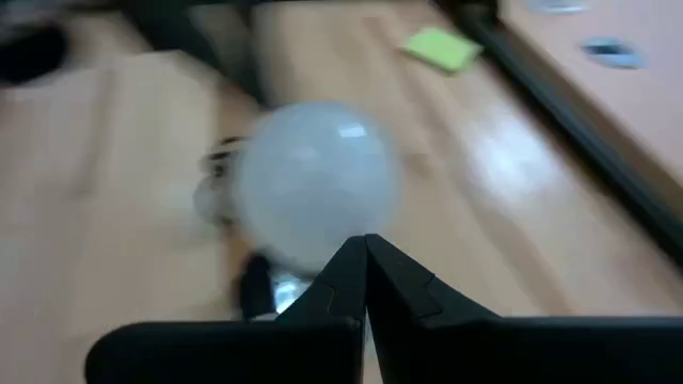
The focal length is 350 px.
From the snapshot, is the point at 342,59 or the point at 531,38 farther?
the point at 531,38

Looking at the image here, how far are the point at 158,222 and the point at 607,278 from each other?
0.337 m

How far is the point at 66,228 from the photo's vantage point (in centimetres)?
24.6

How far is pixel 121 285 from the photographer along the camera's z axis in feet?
0.739

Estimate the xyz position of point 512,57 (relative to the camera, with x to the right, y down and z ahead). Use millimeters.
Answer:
(205, -164, 416)

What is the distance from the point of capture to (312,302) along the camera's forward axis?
65 mm

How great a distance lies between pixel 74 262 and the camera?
0.231 metres

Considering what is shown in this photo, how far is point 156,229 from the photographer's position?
25.2 centimetres

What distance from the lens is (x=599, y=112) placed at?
15.09 inches

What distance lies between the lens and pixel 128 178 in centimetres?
27.8

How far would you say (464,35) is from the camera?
0.469 meters

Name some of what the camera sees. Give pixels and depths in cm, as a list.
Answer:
- bulb (315, 182): 12.5 cm

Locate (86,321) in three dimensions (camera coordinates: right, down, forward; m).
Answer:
(-0.155, 0.078, 0.210)

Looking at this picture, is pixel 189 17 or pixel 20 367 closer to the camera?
pixel 189 17

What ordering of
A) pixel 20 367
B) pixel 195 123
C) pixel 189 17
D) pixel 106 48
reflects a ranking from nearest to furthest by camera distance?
pixel 189 17
pixel 20 367
pixel 195 123
pixel 106 48

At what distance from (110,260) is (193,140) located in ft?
0.400

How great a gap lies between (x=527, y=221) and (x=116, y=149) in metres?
0.349

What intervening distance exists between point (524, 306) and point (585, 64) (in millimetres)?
361
